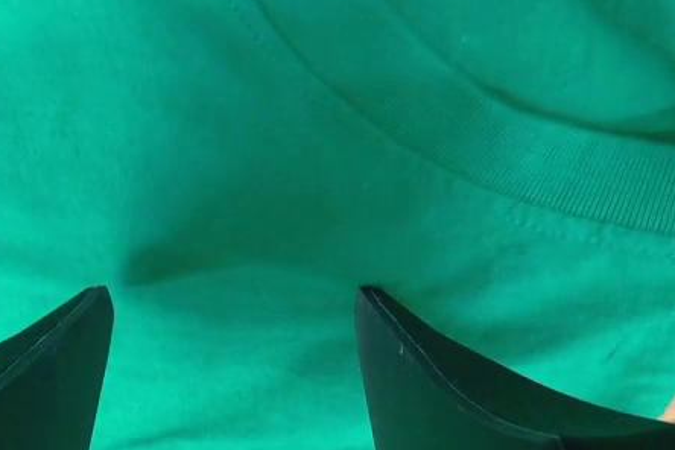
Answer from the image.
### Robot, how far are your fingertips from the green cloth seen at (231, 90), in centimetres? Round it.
5

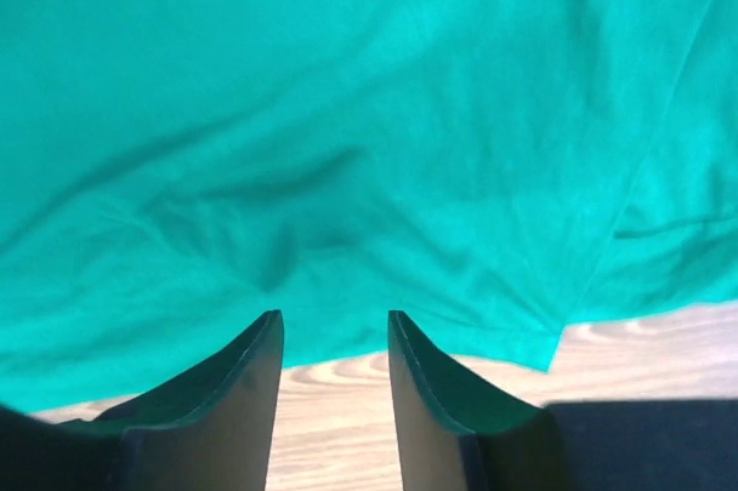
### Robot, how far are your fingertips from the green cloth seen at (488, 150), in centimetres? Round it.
9

